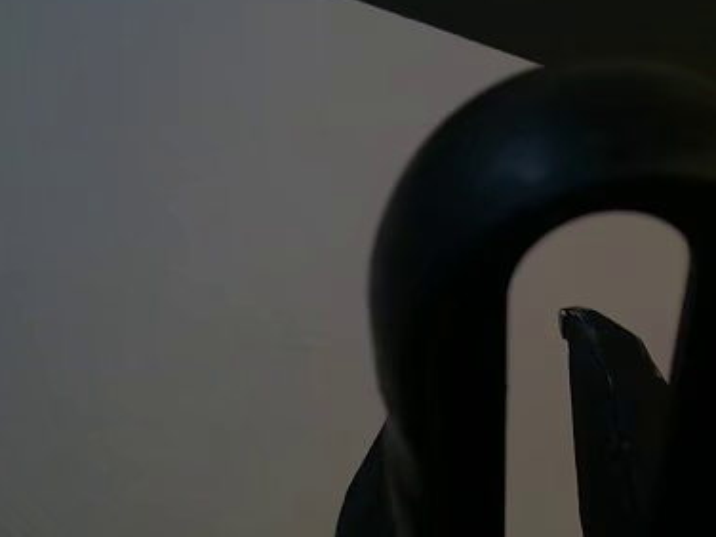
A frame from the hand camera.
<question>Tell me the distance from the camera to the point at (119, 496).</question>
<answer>The depth is 17.9 in.</answer>
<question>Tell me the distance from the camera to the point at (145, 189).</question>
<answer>The depth is 16.4 in.</answer>
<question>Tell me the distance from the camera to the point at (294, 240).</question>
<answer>The depth is 16.7 in.</answer>
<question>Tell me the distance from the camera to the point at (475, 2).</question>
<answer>The depth is 16.1 in.</answer>
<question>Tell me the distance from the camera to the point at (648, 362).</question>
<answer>The depth is 3.5 in.</answer>
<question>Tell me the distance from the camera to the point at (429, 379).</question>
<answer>The depth is 2.7 in.</answer>
